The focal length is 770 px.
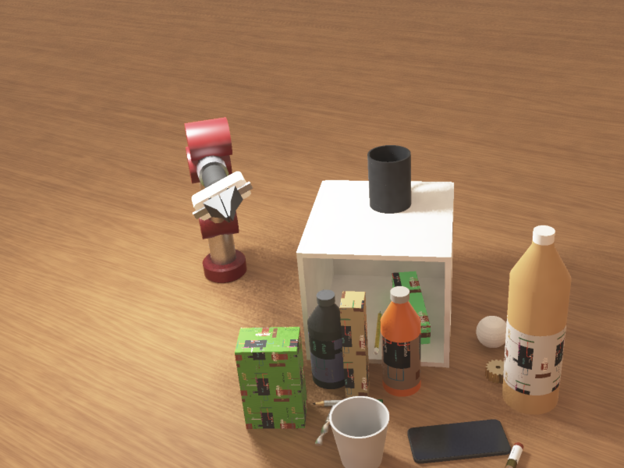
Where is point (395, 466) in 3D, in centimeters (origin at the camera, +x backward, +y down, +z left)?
(-115.4, 34.7, -12.4)

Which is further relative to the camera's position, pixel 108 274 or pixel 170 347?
pixel 108 274

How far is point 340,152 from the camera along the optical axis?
2.170 metres

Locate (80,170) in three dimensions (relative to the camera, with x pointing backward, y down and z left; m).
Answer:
(-2.194, -0.180, 0.655)

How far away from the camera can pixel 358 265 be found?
1.586 metres

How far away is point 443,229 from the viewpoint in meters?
1.307

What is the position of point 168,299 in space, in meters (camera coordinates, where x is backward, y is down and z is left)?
(-1.590, 0.134, 0.296)

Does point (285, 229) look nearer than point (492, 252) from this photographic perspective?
No

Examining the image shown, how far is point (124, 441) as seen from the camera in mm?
1241

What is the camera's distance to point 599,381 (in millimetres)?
1282

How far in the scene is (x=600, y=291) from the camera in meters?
1.503

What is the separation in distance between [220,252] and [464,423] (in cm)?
64.0

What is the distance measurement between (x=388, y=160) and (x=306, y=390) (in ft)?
1.428

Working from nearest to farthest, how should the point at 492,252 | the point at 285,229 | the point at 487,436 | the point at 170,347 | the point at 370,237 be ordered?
the point at 487,436 → the point at 370,237 → the point at 170,347 → the point at 492,252 → the point at 285,229

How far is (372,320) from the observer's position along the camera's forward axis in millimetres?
1460

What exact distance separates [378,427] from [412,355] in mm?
139

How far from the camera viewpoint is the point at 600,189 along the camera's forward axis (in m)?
1.865

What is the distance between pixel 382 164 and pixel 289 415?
0.446 metres

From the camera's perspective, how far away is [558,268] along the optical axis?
111.5cm

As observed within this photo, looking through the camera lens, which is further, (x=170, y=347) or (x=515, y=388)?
(x=170, y=347)

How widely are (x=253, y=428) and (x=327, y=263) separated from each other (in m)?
0.397

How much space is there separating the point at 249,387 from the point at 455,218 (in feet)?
2.576

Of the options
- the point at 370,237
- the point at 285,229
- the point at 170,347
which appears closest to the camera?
the point at 370,237
